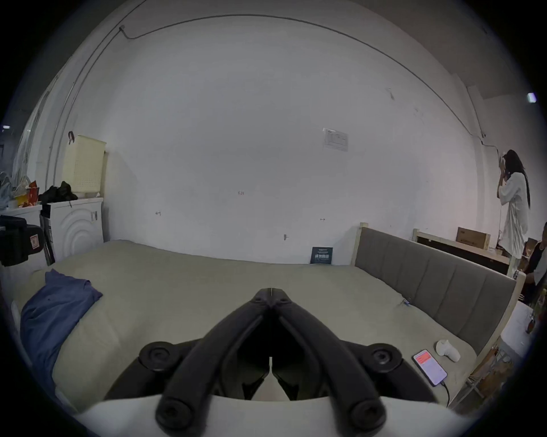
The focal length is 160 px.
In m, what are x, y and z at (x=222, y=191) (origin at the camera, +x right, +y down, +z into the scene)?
(-0.348, -0.188, 1.067)

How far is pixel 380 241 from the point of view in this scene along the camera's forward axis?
901mm

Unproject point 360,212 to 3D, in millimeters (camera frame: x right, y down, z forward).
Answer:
(715, -56, 1208)

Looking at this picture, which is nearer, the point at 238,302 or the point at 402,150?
the point at 238,302

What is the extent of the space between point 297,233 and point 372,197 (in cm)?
72.9

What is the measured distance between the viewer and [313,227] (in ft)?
3.85

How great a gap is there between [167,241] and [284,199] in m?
0.94

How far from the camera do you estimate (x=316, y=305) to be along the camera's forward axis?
623mm

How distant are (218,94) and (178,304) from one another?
1.37 metres

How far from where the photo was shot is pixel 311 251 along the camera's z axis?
119.3 cm

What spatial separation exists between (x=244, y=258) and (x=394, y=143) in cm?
172.2

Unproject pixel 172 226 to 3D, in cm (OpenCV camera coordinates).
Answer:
(-75.1, 5.9, 105.1)

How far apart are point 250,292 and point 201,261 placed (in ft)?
1.46

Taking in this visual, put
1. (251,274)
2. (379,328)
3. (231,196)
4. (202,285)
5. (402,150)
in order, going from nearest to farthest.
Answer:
(379,328) < (202,285) < (251,274) < (231,196) < (402,150)

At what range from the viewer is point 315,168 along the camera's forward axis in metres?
1.12

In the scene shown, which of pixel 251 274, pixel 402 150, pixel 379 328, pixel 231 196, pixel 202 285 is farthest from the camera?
pixel 402 150

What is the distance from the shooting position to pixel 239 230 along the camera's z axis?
1.11 m

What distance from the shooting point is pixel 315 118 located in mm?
1074

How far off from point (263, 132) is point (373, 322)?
1.26 meters

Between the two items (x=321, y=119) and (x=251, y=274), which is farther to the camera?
(x=321, y=119)

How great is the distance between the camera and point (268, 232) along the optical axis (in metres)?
1.14

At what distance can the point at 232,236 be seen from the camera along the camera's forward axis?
3.646 feet

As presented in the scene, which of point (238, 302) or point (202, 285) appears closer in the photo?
point (238, 302)
